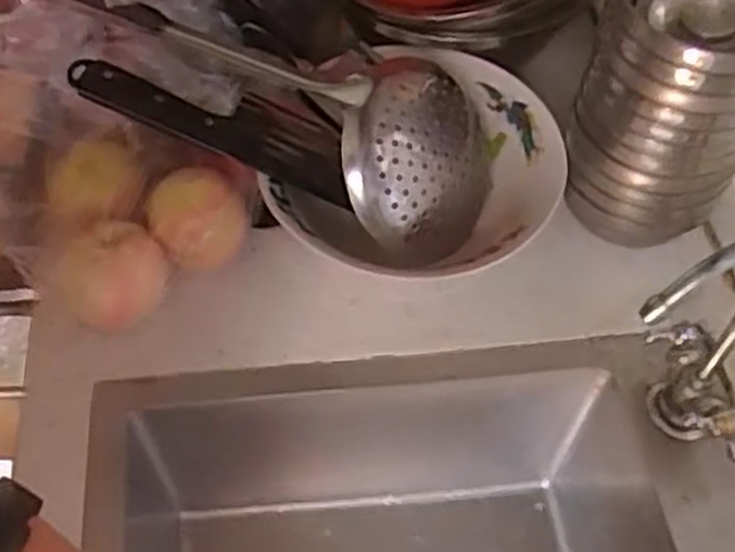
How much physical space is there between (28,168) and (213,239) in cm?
16.3

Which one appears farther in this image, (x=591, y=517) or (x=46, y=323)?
(x=591, y=517)

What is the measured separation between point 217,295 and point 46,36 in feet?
0.77

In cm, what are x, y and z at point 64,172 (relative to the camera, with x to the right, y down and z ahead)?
(-23.7, -8.1, 63.8)

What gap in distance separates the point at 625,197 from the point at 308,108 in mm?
250

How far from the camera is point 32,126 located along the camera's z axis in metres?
0.65

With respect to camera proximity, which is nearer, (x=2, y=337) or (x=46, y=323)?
(x=46, y=323)

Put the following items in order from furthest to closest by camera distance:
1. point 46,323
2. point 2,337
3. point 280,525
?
1. point 2,337
2. point 280,525
3. point 46,323

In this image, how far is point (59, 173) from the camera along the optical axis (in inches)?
25.12

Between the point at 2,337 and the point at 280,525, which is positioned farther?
the point at 2,337

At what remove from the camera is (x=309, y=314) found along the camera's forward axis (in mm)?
655

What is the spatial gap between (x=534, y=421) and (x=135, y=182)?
362 mm

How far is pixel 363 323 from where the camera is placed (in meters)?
0.65

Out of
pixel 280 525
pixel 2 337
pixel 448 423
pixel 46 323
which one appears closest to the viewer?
pixel 46 323

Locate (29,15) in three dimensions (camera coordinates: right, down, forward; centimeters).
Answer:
(-25.6, -19.6, 60.5)

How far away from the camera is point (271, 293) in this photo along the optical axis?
0.66m

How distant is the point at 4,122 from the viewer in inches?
25.39

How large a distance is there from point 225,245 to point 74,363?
0.14m

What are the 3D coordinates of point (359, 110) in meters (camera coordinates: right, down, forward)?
(-0.007, -0.118, 0.599)

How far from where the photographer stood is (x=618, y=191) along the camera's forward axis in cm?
62.8

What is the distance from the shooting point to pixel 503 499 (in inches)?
30.57

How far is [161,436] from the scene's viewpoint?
0.65 meters

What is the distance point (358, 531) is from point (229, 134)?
1.219ft
